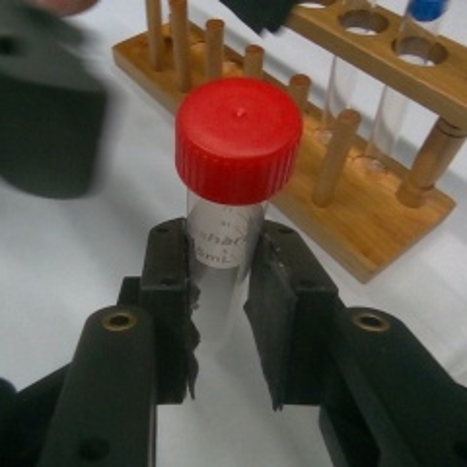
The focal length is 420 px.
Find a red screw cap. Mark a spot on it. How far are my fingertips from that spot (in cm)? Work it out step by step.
Where the fingertips would meet: pixel (211, 257), depth ≈ 11.2 cm
Red screw cap: pixel (238, 115), depth ≈ 5.6 cm
Forward = object depth − fingertip depth = 5.6 − 11.2 = -5.6 cm
Right of the fingertips ≈ -0.1 cm
Down from the fingertips ≈ -2.2 cm
Distance = √(forward² + right² + down²) = √((-5.6)² + (-0.1)² + (-2.2)²) = 6.0 cm
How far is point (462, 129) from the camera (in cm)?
16.2
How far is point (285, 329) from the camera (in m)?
0.07
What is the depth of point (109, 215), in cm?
24.1
